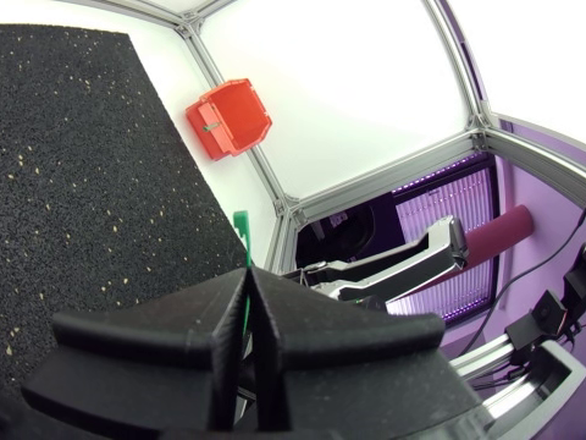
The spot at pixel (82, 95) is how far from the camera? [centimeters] Estimated at 24.7cm.
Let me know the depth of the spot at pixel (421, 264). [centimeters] 35.6cm or so.
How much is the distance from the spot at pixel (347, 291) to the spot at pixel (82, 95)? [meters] Roughly 0.422m.
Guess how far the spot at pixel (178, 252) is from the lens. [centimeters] I'd estimate 35.5cm.
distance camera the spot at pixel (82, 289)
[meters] Close to 0.195m.
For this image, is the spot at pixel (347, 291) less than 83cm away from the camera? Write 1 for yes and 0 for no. 1
